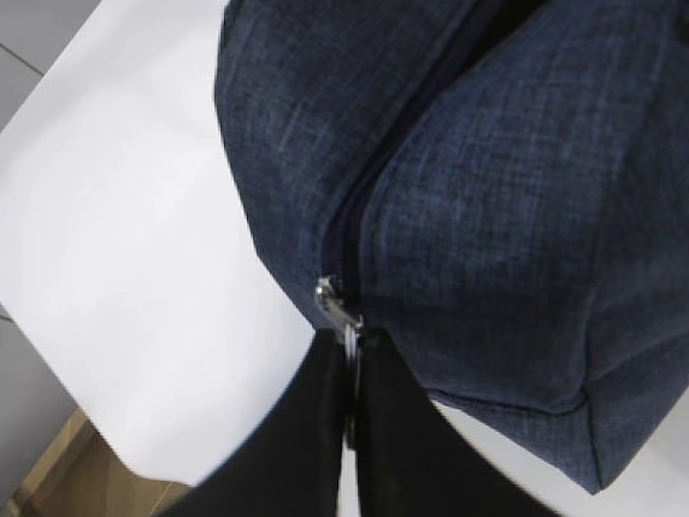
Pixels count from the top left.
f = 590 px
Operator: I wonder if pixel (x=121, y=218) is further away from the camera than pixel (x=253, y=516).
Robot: yes
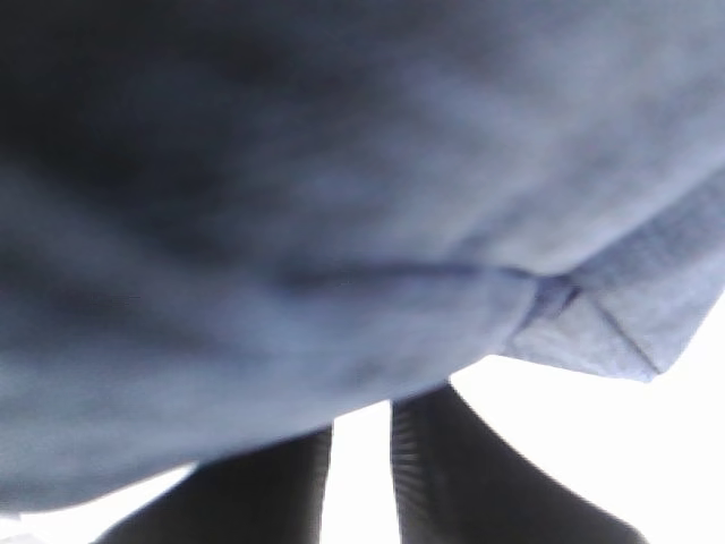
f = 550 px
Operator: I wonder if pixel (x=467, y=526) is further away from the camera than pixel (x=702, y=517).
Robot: no
